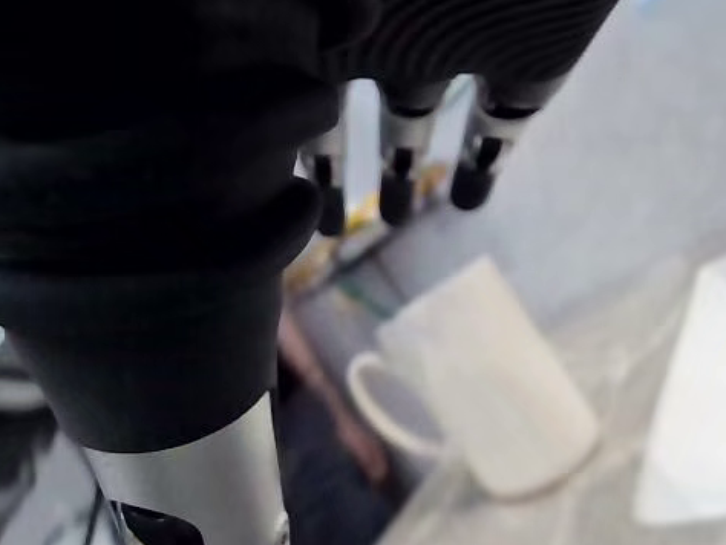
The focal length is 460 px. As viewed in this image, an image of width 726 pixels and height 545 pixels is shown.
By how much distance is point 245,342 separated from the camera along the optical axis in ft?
0.25

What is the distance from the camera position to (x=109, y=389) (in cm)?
7.2

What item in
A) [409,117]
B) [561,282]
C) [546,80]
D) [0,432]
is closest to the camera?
[546,80]

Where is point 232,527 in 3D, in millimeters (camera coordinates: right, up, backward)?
(-28, -55, -99)

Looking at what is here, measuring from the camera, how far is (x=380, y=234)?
724mm

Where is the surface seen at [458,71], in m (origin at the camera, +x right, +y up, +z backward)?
(0.020, 0.042, -0.097)

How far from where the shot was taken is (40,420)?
23.0cm

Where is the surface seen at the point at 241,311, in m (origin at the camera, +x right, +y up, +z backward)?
(-0.019, -0.006, -0.073)

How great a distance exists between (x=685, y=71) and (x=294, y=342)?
0.69 metres

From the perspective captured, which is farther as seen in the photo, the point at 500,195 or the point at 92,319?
the point at 500,195

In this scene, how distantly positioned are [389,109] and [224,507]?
11.2 centimetres

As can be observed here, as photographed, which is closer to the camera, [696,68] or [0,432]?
[0,432]

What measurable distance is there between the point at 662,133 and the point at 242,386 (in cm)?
53.0

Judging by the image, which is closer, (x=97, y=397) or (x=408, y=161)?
(x=97, y=397)

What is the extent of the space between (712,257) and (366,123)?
1.546ft

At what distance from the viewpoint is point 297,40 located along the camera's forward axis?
59mm

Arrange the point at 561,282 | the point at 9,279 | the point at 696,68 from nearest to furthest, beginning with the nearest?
the point at 9,279, the point at 696,68, the point at 561,282

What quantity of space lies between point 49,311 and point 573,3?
96 millimetres

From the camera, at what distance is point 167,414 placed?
7.8 cm

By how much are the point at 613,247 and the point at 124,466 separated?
0.56m

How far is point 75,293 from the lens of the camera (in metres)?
0.06

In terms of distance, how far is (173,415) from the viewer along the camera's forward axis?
0.08 metres

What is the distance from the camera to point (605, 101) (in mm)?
494
